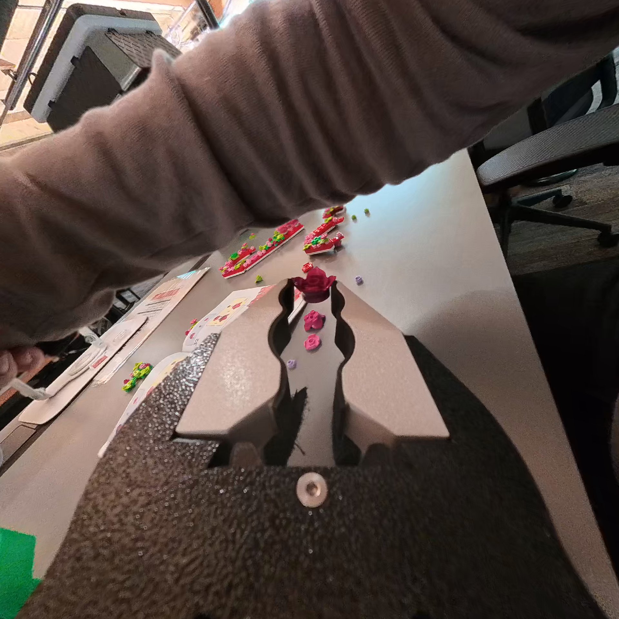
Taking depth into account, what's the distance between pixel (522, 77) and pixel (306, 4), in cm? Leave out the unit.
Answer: 9.4
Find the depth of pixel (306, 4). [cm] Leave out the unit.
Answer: 10.4
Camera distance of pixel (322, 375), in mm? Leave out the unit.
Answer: 203
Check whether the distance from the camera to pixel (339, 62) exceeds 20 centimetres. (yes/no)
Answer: No.
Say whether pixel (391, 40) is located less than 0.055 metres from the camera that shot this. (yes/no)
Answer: No.
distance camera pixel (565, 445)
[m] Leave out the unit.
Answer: 0.111
